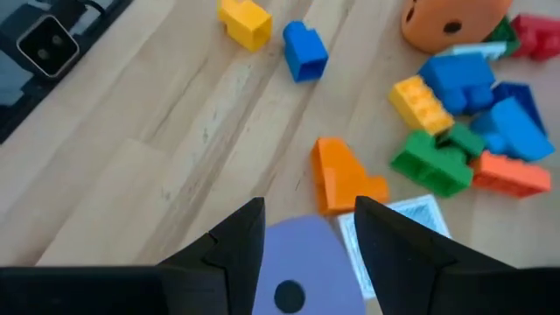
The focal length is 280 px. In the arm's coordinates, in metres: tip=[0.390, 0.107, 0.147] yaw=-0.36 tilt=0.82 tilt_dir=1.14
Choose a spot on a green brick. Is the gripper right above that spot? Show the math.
Green brick: at (432, 165)
Spot straight below the gripper: (290, 239)
Error right in the image ≈ 0.131 m
Error up in the image ≈ 0.072 m
Image right, in the arm's axes = (cos(yaw), sin(yaw)) = (cos(-0.36), sin(-0.36)) = (0.936, -0.352)
Image up, in the arm's axes = (-sin(yaw), cos(yaw)) = (0.352, 0.936)
Move = error right · image right + error up · image up = 0.131 · (0.936, -0.352) + 0.072 · (0.352, 0.936) = (0.148, 0.021) m
Goal = tip + move = (0.390, 0.107) + (0.148, 0.021) = (0.538, 0.128) m
Distance to move = √(0.148² + 0.021²) = 0.149 m
Lined up (within 0.02 m)? 0.149 ≥ 0.02, so no
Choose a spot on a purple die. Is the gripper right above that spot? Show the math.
Purple die: at (308, 283)
Spot straight below the gripper: (290, 239)
Error right in the image ≈ 0.010 m
Error up in the image ≈ -0.024 m
Image right, in the arm's axes = (cos(yaw), sin(yaw)) = (cos(-0.36), sin(-0.36)) = (0.936, -0.352)
Image up, in the arm's axes = (-sin(yaw), cos(yaw)) = (0.352, 0.936)
Move = error right · image right + error up · image up = 0.010 · (0.936, -0.352) + (-0.024) · (0.352, 0.936) = (0.001, -0.026) m
Goal = tip + move = (0.390, 0.107) + (0.001, -0.026) = (0.391, 0.081) m
Distance to move = √(0.001² + (-0.026)²) = 0.026 m
Lined up (within 0.02 m)? 0.026 ≥ 0.02, so no
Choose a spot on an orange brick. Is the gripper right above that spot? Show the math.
Orange brick: at (508, 176)
Spot straight below the gripper: (290, 239)
Error right in the image ≈ 0.201 m
Error up in the image ≈ 0.065 m
Image right, in the arm's axes = (cos(yaw), sin(yaw)) = (cos(-0.36), sin(-0.36)) = (0.936, -0.352)
Image up, in the arm's axes = (-sin(yaw), cos(yaw)) = (0.352, 0.936)
Move = error right · image right + error up · image up = 0.201 · (0.936, -0.352) + 0.065 · (0.352, 0.936) = (0.211, -0.010) m
Goal = tip + move = (0.390, 0.107) + (0.211, -0.010) = (0.601, 0.097) m
Distance to move = √(0.211² + (-0.010)²) = 0.211 m
Lined up (within 0.02 m)? 0.211 ≥ 0.02, so no
